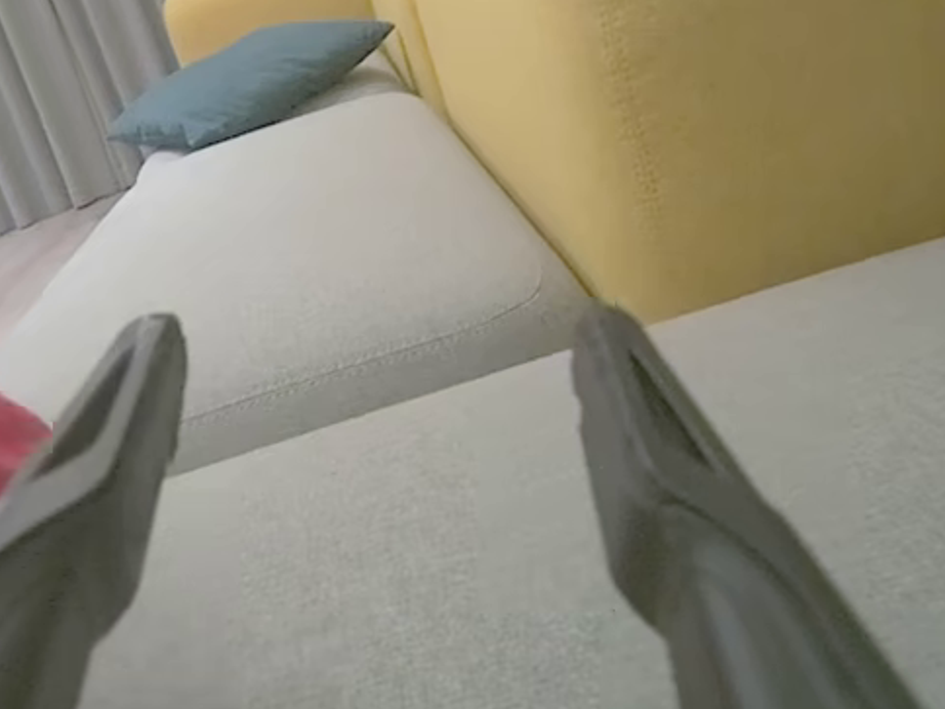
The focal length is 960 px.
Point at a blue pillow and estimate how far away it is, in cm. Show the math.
Pixel: (231, 92)
Edge pixels: (137, 143), (367, 22)
Size in the image = sqrt((367 - 137)^2 + (143 - 22)^2) = 260 px
Real size: about 49.5 cm
Distance from the camera = focal length * real size / size in the image = 960 * 49.5 / 260 = 182.8 cm
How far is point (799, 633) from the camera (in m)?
0.073
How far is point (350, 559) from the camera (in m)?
0.365
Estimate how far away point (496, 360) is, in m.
0.670
